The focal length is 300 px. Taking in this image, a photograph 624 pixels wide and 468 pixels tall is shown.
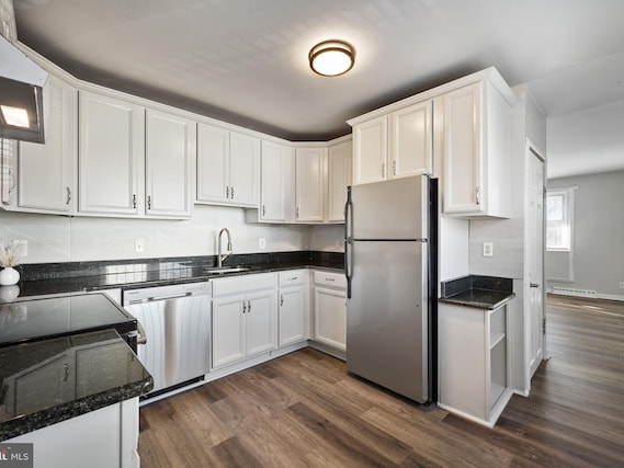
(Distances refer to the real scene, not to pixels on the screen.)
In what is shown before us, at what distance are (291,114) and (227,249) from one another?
5.15ft

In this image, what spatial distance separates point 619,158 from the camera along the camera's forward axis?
475 centimetres

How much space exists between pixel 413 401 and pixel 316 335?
120 centimetres

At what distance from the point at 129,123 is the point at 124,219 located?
0.81 meters

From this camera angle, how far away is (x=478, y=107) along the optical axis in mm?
2065

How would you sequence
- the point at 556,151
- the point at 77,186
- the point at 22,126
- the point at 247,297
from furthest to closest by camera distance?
1. the point at 556,151
2. the point at 247,297
3. the point at 77,186
4. the point at 22,126

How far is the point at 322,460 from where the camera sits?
1.69 meters

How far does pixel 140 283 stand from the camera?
2.12m

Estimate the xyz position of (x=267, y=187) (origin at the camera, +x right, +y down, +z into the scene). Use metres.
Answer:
(-0.50, -0.51, 3.27)

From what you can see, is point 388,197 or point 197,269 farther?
point 197,269

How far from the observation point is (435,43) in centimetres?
191

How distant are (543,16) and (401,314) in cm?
201

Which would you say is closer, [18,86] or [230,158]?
[18,86]

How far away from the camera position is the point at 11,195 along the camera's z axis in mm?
1810

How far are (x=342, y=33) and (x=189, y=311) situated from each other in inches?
88.6

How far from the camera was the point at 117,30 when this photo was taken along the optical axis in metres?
1.75

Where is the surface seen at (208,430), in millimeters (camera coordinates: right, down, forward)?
(-677, 1286, 1940)

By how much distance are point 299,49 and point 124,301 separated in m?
2.08

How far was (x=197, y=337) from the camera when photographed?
243 centimetres

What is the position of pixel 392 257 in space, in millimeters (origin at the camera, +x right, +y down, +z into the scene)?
(624, 180, 2335)

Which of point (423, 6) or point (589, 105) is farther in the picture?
point (589, 105)

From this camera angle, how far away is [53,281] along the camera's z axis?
2.14 meters

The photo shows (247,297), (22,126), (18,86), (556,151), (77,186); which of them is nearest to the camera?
(18,86)
